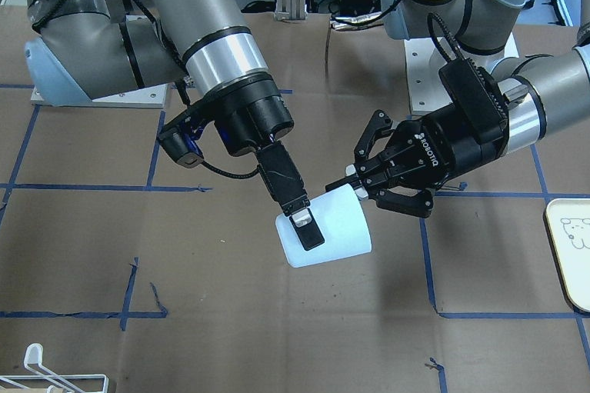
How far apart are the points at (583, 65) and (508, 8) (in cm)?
45.9
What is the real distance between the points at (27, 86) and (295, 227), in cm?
84.1
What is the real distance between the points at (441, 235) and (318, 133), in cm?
31.3
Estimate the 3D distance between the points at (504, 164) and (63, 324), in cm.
82.2
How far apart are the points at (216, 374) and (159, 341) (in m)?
0.106
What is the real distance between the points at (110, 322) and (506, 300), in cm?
63.6
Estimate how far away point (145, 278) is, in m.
0.872
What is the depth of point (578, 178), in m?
1.021
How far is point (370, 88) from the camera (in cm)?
110.0
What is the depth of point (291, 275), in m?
0.889
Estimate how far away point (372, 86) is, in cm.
110.0
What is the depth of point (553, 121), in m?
0.554
